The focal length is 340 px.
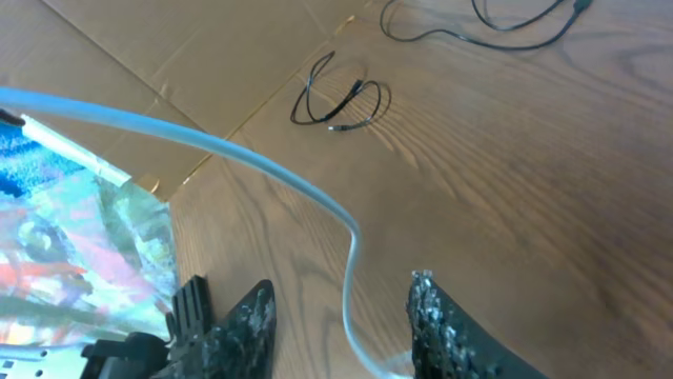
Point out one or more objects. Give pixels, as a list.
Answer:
- coiled black cable (342, 100)
- white cable (352, 253)

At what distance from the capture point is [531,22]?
1.644ft

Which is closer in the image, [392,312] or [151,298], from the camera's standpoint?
[392,312]

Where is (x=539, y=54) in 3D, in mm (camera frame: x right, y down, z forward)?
(281, -182, 460)

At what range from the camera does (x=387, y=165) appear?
1.656 feet

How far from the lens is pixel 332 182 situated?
0.55 meters

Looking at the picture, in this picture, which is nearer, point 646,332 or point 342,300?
point 646,332

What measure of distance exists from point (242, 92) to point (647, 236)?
0.78 meters

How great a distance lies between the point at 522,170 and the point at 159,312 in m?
1.10

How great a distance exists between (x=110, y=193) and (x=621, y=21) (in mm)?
1012

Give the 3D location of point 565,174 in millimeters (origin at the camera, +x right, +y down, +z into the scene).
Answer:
(243, -14, 355)

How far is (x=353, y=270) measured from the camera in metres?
0.44

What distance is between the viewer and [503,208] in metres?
0.37

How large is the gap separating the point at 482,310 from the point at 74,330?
3.686 feet

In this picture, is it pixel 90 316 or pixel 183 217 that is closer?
pixel 183 217

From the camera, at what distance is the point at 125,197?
2.780ft

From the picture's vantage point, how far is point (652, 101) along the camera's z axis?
1.136 ft

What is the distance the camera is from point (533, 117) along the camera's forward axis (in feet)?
1.35
